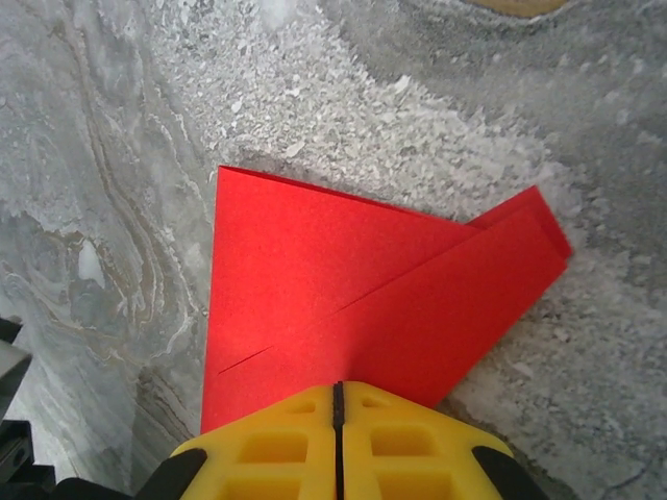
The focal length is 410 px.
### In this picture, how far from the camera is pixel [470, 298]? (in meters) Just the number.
0.076

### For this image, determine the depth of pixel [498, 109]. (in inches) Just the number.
2.8

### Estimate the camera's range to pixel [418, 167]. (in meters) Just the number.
0.080

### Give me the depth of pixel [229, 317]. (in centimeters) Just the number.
11.4

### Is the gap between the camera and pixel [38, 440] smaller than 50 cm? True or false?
true

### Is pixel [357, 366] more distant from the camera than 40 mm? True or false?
true

